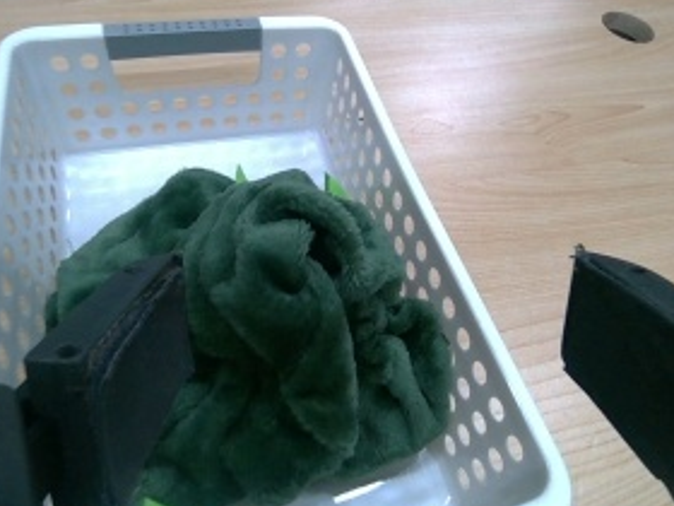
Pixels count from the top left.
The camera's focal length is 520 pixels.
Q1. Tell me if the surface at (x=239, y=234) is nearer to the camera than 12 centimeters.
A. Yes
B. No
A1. B. No

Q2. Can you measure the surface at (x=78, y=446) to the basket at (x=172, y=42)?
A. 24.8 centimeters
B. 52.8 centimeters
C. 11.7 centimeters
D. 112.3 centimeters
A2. A. 24.8 centimeters

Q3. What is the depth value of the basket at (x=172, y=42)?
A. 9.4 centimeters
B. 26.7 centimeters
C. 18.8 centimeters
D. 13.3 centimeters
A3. B. 26.7 centimeters

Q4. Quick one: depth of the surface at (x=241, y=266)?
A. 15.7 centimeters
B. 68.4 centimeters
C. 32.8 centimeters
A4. A. 15.7 centimeters

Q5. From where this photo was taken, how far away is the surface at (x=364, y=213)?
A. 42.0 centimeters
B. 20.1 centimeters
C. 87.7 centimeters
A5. B. 20.1 centimeters

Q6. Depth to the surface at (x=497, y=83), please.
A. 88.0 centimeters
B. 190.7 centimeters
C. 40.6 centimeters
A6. C. 40.6 centimeters

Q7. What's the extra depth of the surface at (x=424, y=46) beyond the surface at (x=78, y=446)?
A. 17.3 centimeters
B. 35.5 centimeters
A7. B. 35.5 centimeters

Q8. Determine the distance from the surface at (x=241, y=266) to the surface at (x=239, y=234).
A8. 1.1 centimeters.

